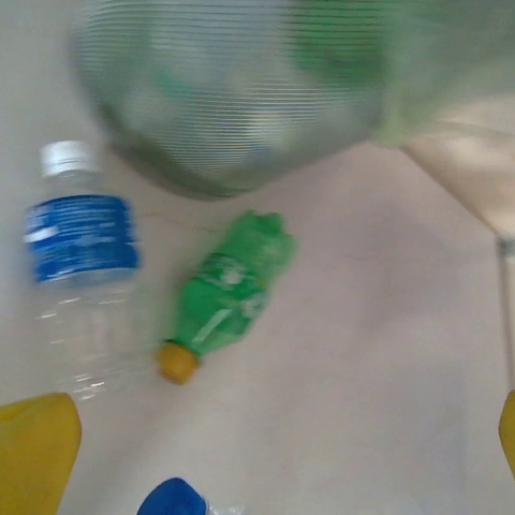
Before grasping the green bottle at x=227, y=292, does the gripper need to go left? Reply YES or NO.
YES
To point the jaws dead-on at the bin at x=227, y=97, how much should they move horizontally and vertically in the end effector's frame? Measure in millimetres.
35 millimetres left and 49 millimetres up
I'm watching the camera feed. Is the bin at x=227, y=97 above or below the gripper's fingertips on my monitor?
above
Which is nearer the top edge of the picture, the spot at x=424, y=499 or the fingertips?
the fingertips
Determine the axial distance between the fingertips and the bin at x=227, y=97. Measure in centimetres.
19.4 centimetres
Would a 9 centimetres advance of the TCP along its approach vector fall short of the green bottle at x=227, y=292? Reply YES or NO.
YES
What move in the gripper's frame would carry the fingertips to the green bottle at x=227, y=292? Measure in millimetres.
42 millimetres left, 84 millimetres down and 196 millimetres forward
